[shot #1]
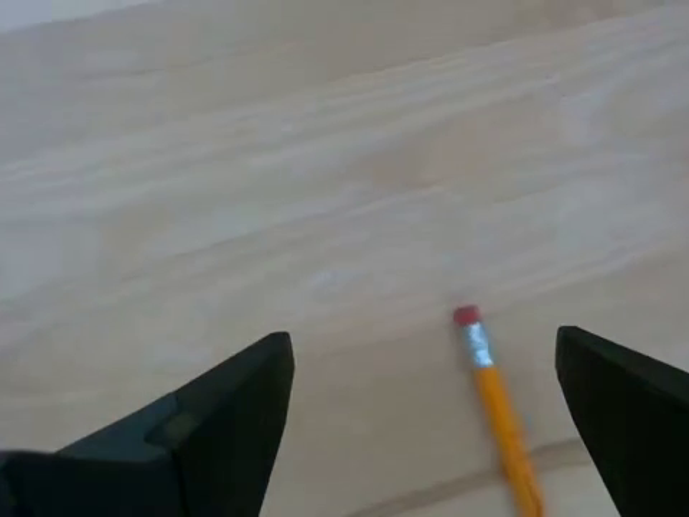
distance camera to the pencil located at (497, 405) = 5.7 inches
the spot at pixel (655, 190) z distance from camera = 6.3 inches
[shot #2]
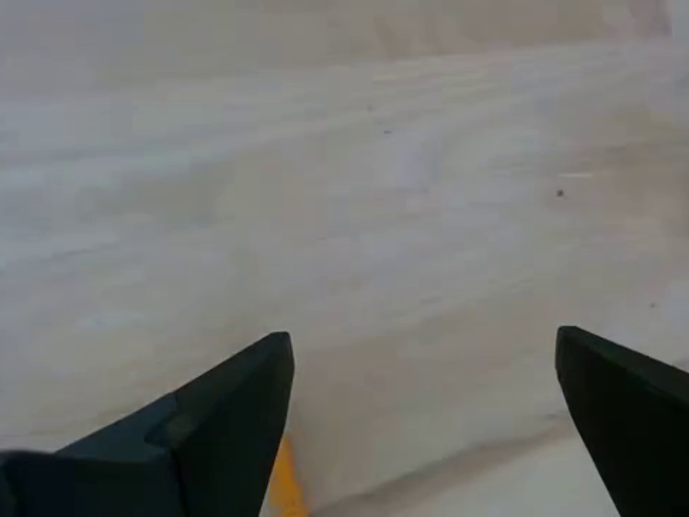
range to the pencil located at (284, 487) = 5.5 inches
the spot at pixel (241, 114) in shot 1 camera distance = 6.5 inches
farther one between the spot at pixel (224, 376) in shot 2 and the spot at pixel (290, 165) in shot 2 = the spot at pixel (290, 165) in shot 2
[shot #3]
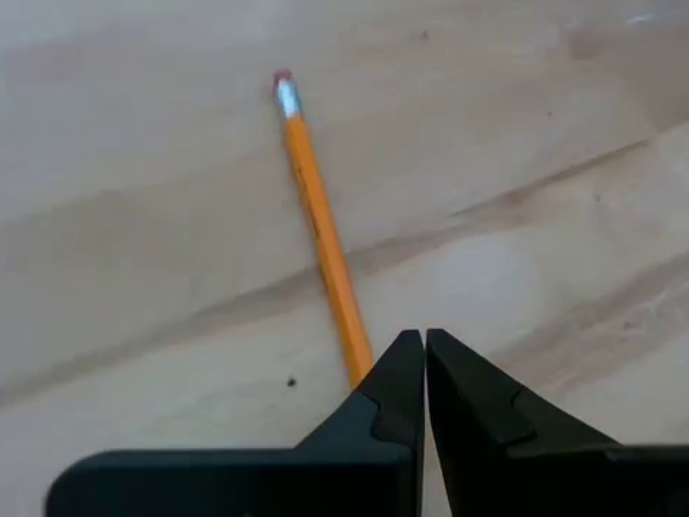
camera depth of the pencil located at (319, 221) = 5.8 inches
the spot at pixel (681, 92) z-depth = 7.9 inches
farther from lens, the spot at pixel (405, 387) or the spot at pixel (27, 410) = the spot at pixel (27, 410)
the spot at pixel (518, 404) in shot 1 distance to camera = 5.8 inches
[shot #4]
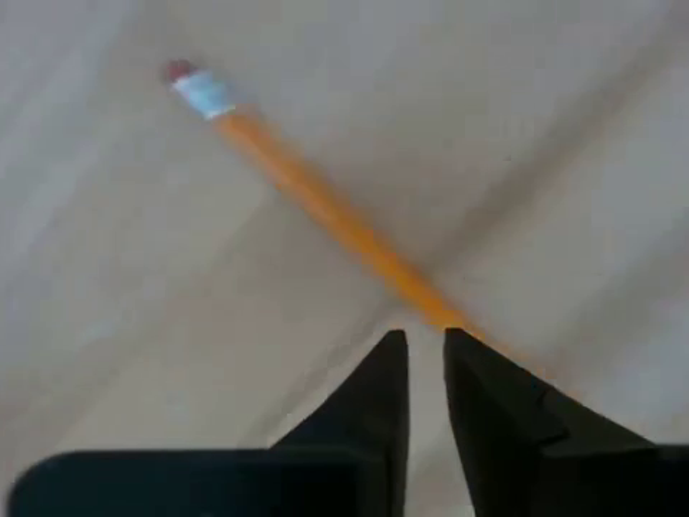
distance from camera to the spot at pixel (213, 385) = 6.5 inches
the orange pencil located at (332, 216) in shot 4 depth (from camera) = 5.8 inches
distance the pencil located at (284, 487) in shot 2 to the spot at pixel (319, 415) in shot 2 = 0.9 inches
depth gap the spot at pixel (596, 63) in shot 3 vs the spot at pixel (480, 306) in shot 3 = 2.1 inches
